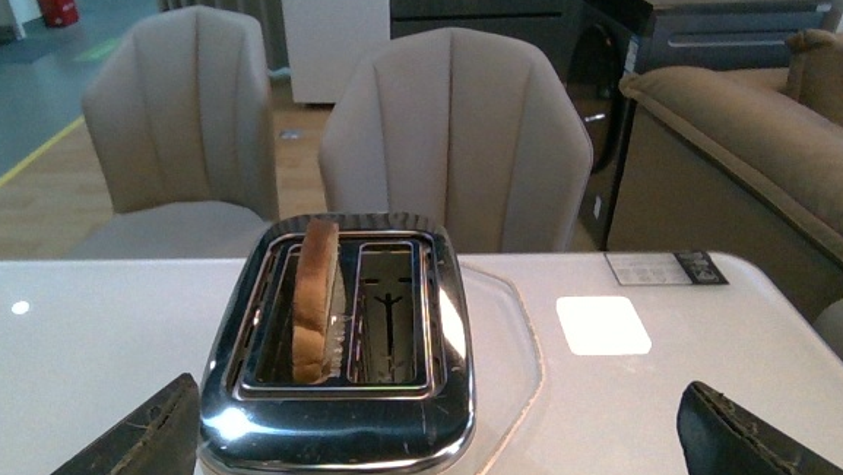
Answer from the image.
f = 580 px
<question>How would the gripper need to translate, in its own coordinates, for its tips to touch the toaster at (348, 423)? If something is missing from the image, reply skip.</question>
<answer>left by 0.03 meters / down by 0.14 meters / forward by 0.14 meters</answer>
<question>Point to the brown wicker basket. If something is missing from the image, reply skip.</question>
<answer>skip</answer>
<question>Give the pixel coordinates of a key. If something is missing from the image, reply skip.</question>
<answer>skip</answer>
